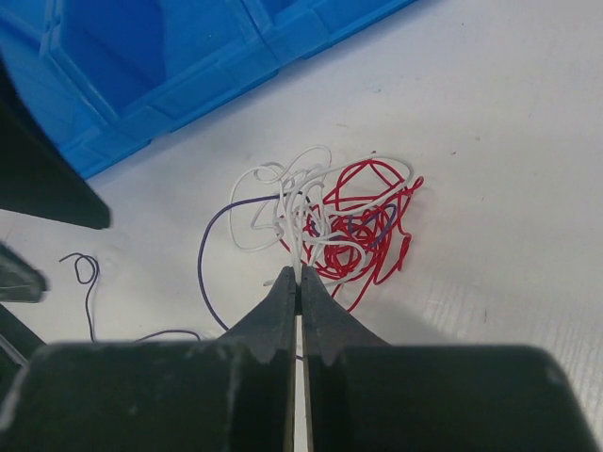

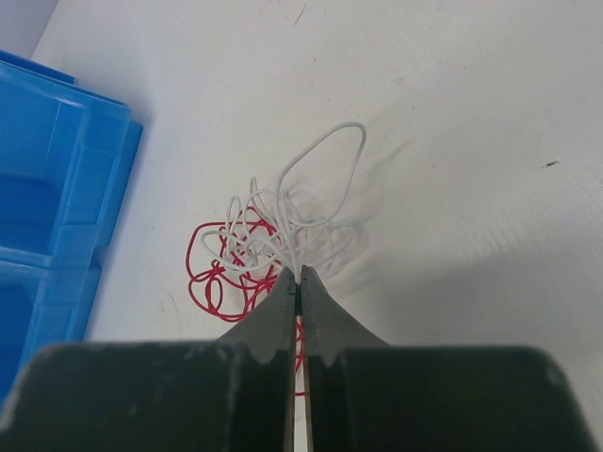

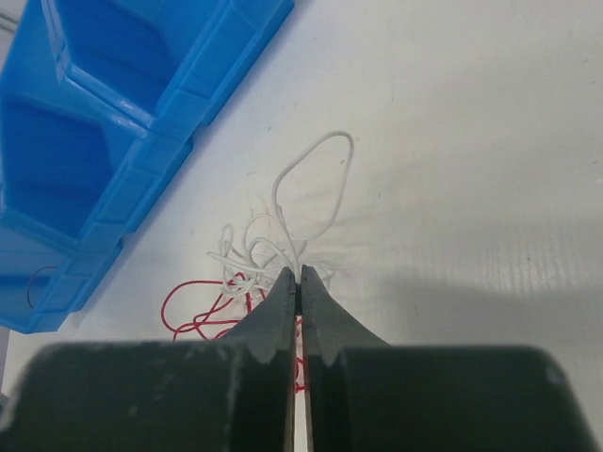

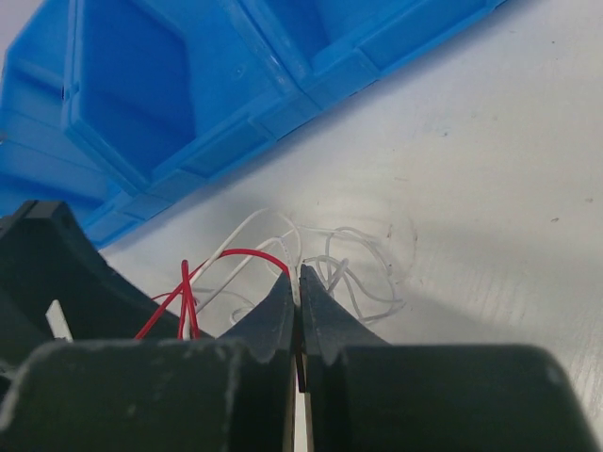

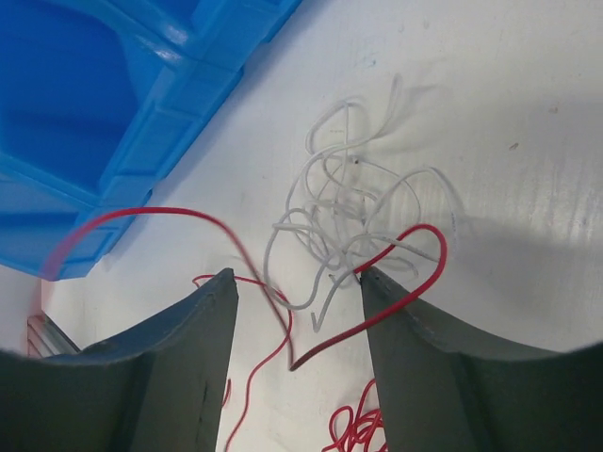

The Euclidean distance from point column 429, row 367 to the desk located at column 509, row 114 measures 11.2 cm.
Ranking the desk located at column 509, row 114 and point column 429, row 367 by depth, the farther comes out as the desk located at column 509, row 114.
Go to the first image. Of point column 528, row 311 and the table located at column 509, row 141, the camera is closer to point column 528, row 311.
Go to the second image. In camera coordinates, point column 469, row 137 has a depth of 17.0 cm.
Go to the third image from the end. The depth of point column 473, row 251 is 18.0 cm.
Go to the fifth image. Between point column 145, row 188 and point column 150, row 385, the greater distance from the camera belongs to point column 145, row 188.
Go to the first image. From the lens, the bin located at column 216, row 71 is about 28.4 cm away.
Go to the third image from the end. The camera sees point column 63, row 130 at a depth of 43.3 cm.
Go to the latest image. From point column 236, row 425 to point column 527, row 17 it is 28.4 cm.
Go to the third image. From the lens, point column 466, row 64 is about 19.4 cm away.
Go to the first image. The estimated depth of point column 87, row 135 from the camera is 32.6 cm.
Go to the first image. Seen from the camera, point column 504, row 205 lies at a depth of 21.2 cm.
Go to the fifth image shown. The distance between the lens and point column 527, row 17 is 13.4 cm.
